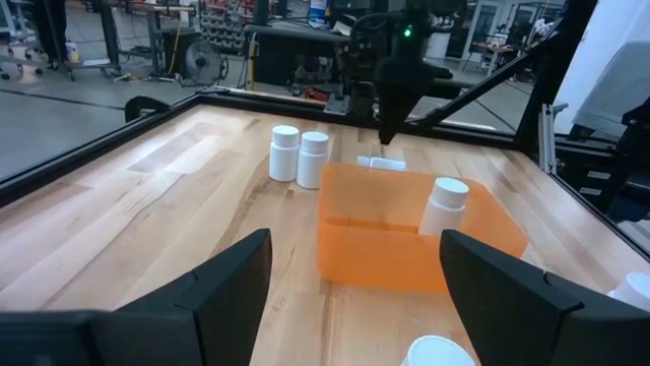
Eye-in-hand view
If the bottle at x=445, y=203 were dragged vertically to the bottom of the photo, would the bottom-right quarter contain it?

Yes

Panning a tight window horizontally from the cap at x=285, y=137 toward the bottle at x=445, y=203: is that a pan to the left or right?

Right

